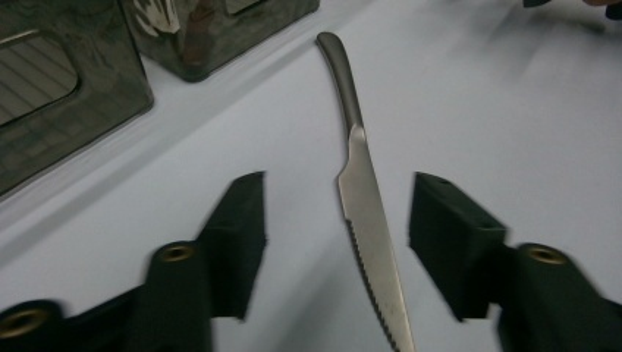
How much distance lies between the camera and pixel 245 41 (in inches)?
8.89

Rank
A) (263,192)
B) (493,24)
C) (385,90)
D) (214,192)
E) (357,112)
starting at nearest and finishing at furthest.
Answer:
(263,192)
(214,192)
(357,112)
(385,90)
(493,24)

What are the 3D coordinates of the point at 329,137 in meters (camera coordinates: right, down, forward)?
(0.011, -0.024, 0.194)

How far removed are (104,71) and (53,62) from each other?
0.082 m

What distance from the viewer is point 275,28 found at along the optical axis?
0.805ft

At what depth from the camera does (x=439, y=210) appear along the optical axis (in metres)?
0.081

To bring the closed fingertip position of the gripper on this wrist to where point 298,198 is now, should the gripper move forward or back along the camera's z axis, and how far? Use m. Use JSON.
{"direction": "forward", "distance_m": 0.054}

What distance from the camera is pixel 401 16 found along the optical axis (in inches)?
11.48

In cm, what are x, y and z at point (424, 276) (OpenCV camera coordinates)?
(5.3, 4.7, 14.8)

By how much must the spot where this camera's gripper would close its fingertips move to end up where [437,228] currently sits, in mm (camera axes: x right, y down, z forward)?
(23, 6, -31)

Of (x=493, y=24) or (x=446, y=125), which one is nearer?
(x=446, y=125)

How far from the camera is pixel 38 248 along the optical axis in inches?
5.51

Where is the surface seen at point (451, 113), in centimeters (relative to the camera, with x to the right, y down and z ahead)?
(9.6, -4.3, 21.8)

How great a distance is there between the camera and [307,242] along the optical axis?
0.153 meters

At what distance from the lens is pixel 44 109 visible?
14.2 centimetres

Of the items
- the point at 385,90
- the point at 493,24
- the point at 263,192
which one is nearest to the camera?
the point at 263,192

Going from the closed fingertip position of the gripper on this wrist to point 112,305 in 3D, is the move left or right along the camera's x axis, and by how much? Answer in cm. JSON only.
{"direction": "left", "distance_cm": 4.8}

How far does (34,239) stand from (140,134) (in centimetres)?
7.1

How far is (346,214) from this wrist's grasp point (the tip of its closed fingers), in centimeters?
4.9

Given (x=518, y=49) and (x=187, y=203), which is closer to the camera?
(x=187, y=203)

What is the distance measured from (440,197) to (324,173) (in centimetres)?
9.9

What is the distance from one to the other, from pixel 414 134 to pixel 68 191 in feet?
0.641

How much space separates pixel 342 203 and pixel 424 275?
0.169ft

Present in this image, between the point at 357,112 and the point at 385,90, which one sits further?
the point at 385,90

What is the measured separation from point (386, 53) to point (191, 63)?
0.149m

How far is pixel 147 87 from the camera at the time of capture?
182mm

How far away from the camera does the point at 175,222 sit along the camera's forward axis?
0.503 ft
